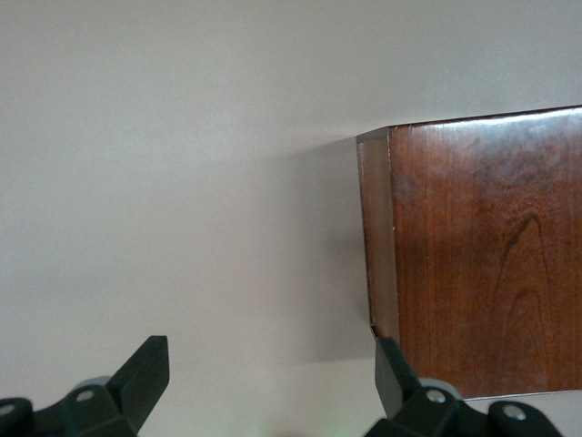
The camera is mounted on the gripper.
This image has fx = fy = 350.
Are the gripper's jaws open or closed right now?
The gripper is open, with a wide gap between its fingers.
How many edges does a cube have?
Twelve edges.
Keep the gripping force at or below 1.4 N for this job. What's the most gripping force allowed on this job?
The gripping force may be at most 1.4 N.
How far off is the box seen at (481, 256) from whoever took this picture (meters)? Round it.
0.40 m from the camera.
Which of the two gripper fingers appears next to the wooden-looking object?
The right finger.
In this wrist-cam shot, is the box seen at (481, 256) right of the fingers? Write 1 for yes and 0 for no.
1
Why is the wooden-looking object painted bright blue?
It isn't blue; it's reddish brown.
